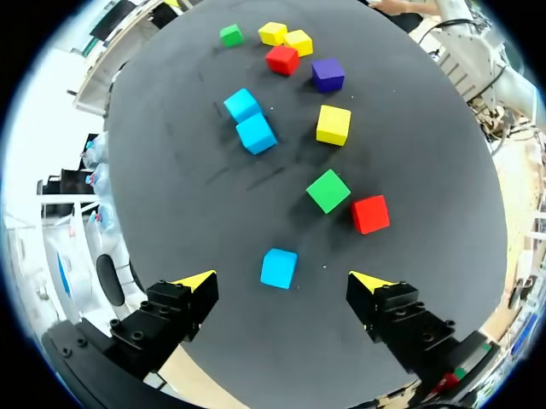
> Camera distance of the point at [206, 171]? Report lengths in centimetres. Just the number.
21.2
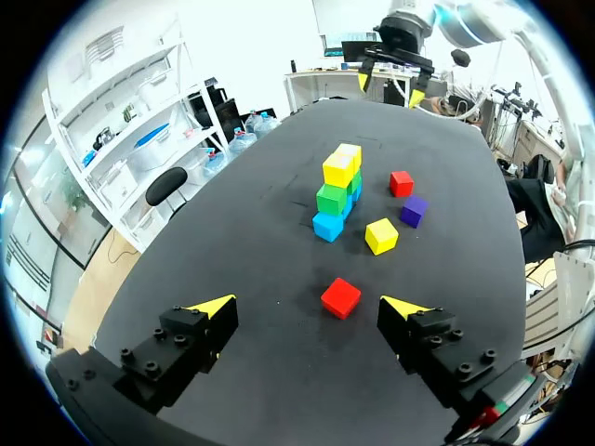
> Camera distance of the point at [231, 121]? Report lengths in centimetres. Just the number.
159.2
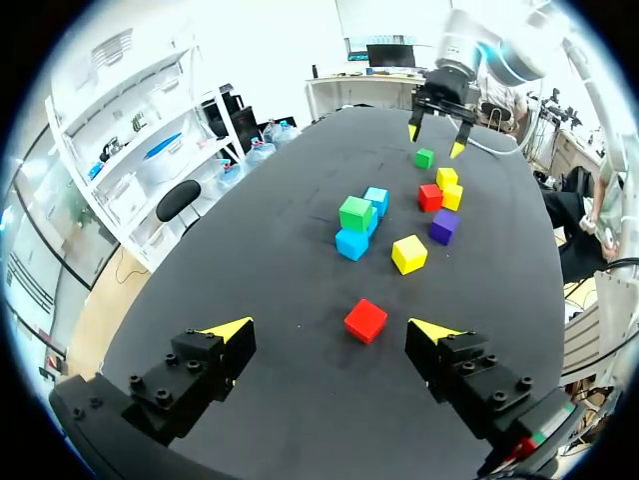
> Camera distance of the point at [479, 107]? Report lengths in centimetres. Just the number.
129.5
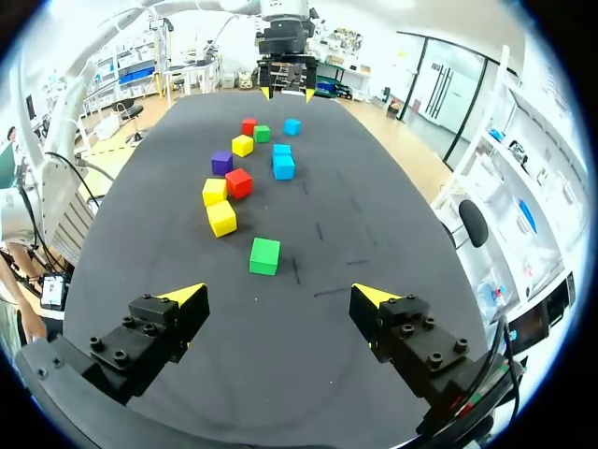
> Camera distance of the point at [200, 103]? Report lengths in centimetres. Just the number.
57.4
